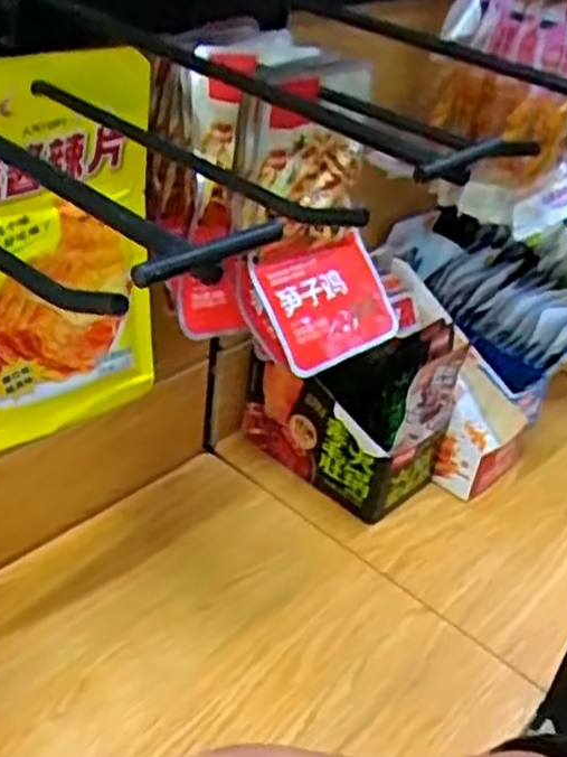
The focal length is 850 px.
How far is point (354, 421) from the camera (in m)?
0.622
